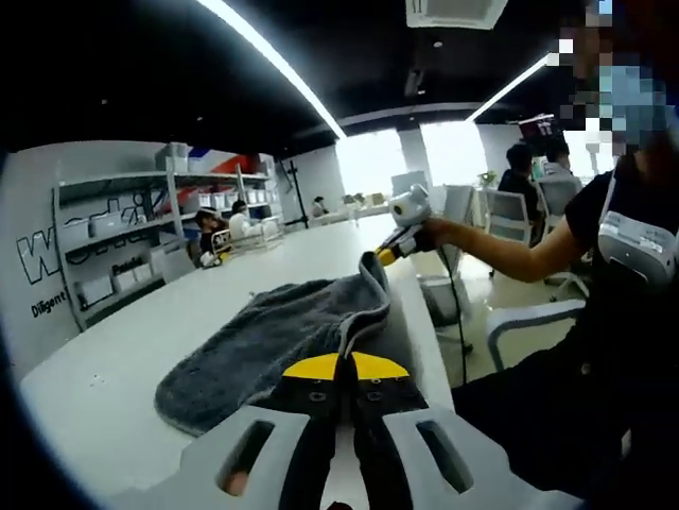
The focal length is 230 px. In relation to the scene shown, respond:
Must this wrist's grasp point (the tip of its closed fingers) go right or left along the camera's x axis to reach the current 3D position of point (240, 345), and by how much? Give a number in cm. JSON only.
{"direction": "left", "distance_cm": 14.6}

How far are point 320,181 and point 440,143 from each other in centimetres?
350.8

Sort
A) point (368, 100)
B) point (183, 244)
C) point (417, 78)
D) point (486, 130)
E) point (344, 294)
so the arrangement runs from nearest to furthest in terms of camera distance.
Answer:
point (344, 294) → point (183, 244) → point (417, 78) → point (368, 100) → point (486, 130)

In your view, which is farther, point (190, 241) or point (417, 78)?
point (417, 78)

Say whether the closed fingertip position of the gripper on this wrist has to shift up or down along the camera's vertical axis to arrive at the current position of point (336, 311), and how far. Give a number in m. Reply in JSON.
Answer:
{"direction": "down", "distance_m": 0.032}

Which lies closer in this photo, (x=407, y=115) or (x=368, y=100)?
(x=368, y=100)

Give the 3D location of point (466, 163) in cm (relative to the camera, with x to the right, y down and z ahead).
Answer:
(329.6, -249.5, 504.5)

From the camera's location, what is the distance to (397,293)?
39.4 centimetres

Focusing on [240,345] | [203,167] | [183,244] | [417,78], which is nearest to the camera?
[240,345]

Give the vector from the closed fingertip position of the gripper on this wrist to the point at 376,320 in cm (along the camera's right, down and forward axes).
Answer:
(4.2, 2.7, 13.9)

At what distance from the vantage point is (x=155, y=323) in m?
0.428

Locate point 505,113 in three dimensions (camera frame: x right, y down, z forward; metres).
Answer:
(4.523, -3.986, 4.089)

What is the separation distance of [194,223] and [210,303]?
10.239 ft

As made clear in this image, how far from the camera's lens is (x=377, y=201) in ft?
13.399

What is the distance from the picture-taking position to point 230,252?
4.393ft

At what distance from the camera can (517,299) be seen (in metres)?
1.489

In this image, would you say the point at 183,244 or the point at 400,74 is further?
the point at 400,74

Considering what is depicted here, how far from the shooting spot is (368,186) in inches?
231.27

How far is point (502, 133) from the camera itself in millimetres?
4511

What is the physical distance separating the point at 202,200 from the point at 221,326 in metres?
2.927

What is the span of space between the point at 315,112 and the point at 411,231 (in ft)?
15.424

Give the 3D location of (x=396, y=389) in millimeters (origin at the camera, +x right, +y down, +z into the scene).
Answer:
(21, 53, 76)

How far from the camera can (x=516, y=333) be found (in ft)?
3.687

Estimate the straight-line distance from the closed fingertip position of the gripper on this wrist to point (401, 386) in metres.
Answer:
0.053

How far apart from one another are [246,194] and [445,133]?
5.170m

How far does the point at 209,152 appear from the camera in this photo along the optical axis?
3483 mm

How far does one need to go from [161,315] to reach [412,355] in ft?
2.197
